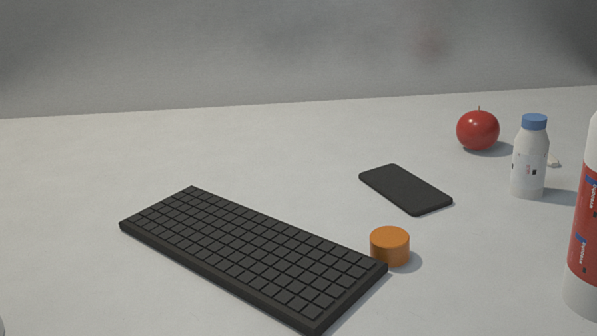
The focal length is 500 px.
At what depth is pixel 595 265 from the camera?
1.475 feet

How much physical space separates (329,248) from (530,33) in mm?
726

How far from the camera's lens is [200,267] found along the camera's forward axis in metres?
0.585

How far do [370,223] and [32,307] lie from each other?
0.416 metres

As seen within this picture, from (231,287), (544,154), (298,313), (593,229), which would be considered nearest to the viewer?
(593,229)

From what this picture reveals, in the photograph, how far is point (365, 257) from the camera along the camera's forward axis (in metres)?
0.572

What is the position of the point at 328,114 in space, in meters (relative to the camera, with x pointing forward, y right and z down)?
(1.053, 0.063, -0.113)

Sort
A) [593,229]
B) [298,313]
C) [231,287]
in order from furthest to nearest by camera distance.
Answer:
[231,287], [298,313], [593,229]

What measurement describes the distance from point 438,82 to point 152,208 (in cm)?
68.3

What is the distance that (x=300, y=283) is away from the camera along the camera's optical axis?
1.756 ft

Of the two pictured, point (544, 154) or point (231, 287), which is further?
point (544, 154)

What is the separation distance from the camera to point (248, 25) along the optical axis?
1078mm

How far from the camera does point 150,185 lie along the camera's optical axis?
2.702ft

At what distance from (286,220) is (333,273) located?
6.16 inches

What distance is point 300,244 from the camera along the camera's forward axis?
0.604 metres

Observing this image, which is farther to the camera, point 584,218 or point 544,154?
point 544,154

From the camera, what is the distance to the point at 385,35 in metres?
1.059

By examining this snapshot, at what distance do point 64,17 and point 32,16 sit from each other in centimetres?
7.3

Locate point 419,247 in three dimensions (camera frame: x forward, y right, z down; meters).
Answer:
(0.602, 0.146, 0.096)

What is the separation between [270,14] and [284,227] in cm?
58.6

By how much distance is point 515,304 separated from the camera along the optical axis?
1.646 feet

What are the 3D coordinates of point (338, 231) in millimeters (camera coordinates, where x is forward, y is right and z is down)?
(649, 52, 83)

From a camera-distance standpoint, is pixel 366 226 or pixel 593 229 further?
pixel 366 226
